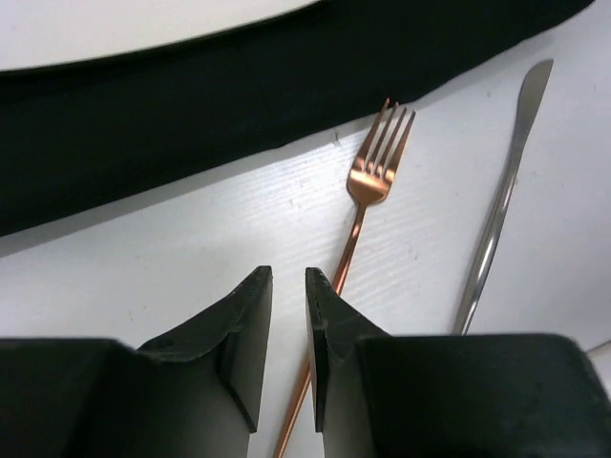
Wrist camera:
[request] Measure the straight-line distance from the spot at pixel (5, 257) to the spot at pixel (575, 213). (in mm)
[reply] Roughly 339 mm in a straight line.
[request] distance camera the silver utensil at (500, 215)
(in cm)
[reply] Maybe 23.1 cm.
